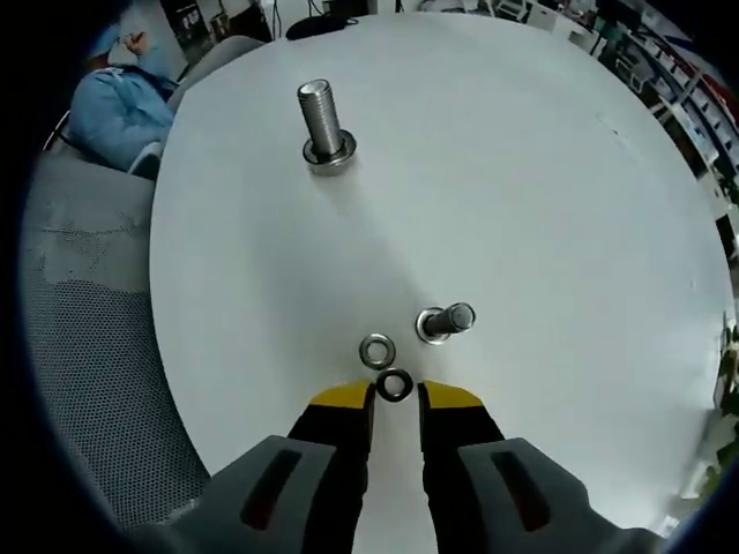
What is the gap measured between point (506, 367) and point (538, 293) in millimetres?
51

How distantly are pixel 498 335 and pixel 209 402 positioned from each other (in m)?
0.19

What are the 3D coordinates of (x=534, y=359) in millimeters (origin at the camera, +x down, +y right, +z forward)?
(52, 90, 124)

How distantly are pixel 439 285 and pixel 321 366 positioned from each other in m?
0.08

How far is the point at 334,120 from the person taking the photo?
0.12 m

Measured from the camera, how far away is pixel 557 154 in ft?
0.55

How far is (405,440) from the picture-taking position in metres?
0.11

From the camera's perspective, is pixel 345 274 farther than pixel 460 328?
Yes

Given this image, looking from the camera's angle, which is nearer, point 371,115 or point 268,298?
point 268,298

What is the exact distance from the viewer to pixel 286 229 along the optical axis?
0.15 meters

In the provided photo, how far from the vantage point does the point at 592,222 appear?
149 millimetres

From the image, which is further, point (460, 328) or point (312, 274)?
point (312, 274)

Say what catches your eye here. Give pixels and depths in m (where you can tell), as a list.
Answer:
- grey mesh chair (81,345)
- dark washer (396,384): 0.122 m
- larger stud (323,121): 0.117 m
- white table (544,196): 0.154 m
- small threaded stud (443,322)

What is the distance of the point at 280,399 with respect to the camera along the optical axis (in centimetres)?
12.0

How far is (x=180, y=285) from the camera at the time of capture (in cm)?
13.9

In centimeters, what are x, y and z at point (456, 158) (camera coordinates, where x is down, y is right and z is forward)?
(-8.7, 5.1, 16.1)

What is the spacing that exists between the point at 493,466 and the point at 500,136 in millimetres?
222

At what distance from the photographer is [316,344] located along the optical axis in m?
0.13
